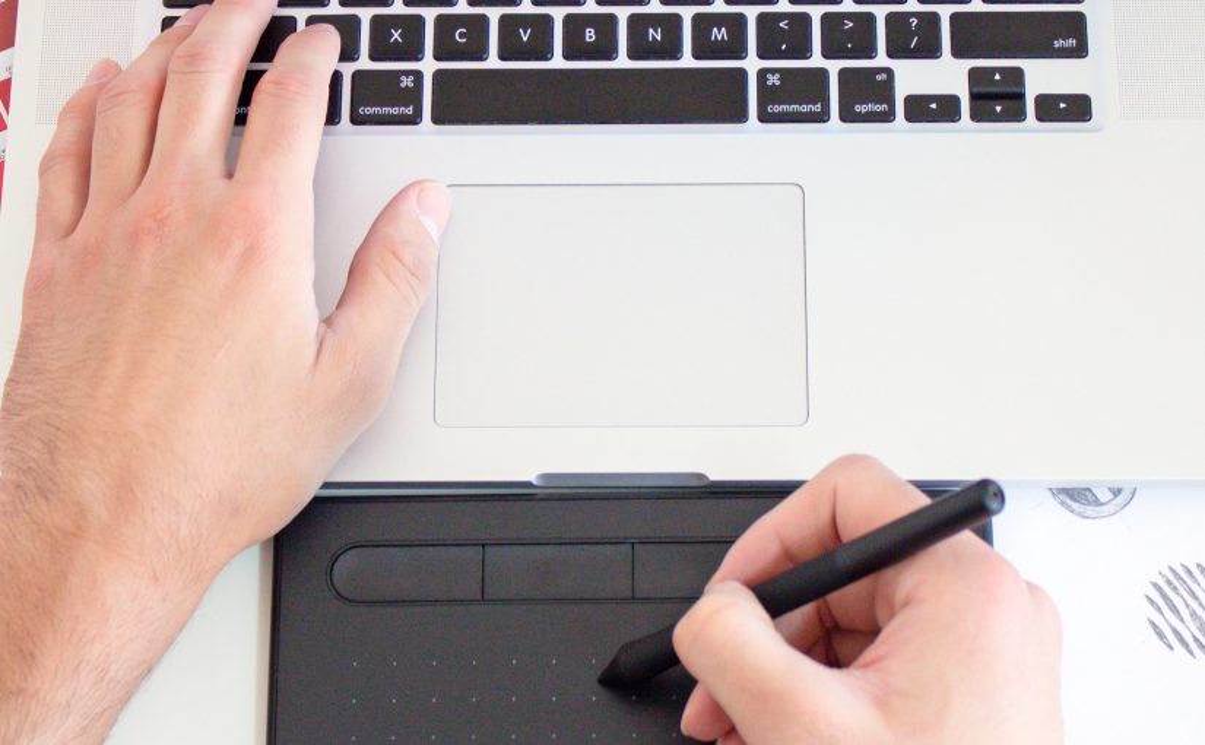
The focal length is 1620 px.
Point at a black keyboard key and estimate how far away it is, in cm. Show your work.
Location: (592, 97)
Endpoints: (431, 100), (747, 97)
Apparent size = √((747 - 431)² + (100 - 97)²) = 316 px
Physical size ≈ 9.2 cm
Distance = focal length × physical size / apparent size = 1620 × 9.2 / 316 = 47.2 cm
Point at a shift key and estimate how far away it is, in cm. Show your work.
Location: (1018, 35)
Endpoints: (950, 35), (1087, 35)
Apparent size = 1087 - 950 = 137 px
Physical size ≈ 4.0 cm
Distance = focal length × physical size / apparent size = 1620 × 4.0 / 137 = 47.3 cm
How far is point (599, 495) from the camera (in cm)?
46.5
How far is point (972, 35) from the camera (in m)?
0.476
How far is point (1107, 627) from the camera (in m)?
0.465
